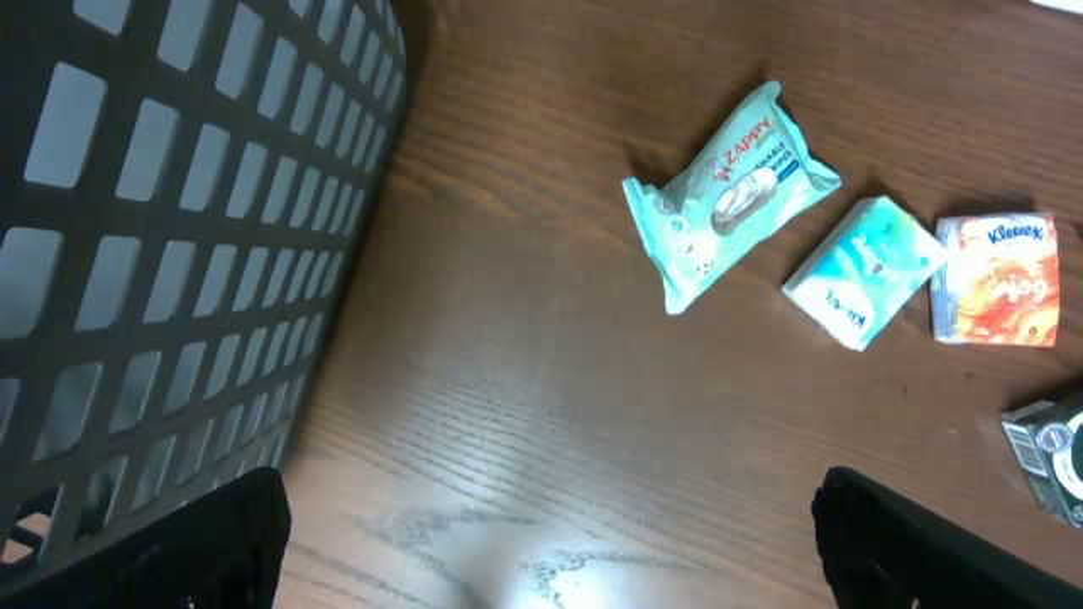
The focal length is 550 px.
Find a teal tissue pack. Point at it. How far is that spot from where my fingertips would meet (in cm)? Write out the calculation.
Where the fingertips would meet: at (539, 499), depth: about 9.5 cm
Teal tissue pack: at (753, 180), depth: about 29.6 cm
Ahead = object depth - fingertip depth = 29.6 - 9.5 = 20.1 cm
Right of the fingertips: about 11.3 cm
Down from the fingertips: about -10.1 cm
Distance = sqrt(ahead^2 + right^2 + down^2) = sqrt(20.1^2 + 11.3^2 + (-10.1)^2) = 25.2 cm
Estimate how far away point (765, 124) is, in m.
0.30
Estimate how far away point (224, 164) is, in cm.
17.6
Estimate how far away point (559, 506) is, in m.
0.35
